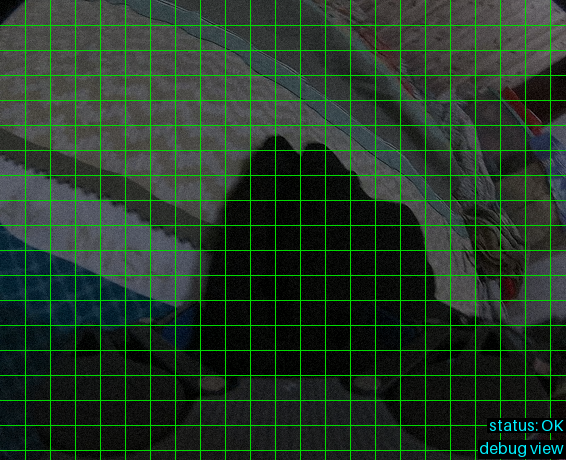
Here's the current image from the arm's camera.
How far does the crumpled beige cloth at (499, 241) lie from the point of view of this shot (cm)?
58.4 cm
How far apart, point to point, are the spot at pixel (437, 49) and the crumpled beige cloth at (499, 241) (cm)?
108.7 cm
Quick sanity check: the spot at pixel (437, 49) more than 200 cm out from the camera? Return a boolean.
false
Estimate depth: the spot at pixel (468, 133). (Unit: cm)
93.5 cm
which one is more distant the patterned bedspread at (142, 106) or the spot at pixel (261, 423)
the patterned bedspread at (142, 106)
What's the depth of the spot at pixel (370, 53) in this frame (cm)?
50.9 cm
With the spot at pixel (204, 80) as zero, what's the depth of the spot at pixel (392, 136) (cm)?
32.9 cm
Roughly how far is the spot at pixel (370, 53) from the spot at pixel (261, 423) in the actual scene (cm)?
71.7 cm
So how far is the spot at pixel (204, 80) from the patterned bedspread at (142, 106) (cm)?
8.7 cm
